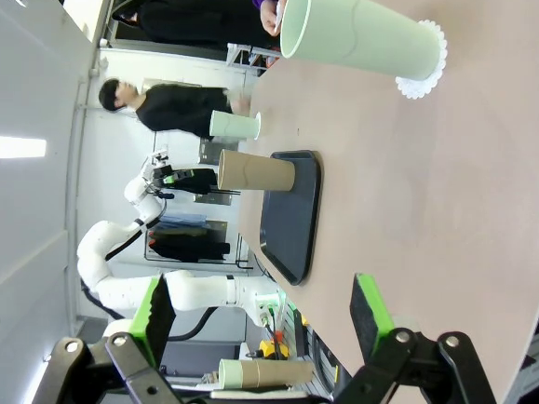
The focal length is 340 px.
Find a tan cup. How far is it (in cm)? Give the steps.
Position in the image: (243, 171)
Opposite edges: (219, 169), (294, 171)
Apparent size = sqrt((294 - 219)^2 + (171 - 169)^2) = 75 px
Real size ≈ 16.1 cm
Depth = focal length * real size / apparent size = 340 * 16.1 / 75 = 73.0 cm
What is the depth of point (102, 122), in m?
4.227
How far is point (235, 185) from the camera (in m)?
0.701
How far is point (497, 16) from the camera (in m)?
0.220
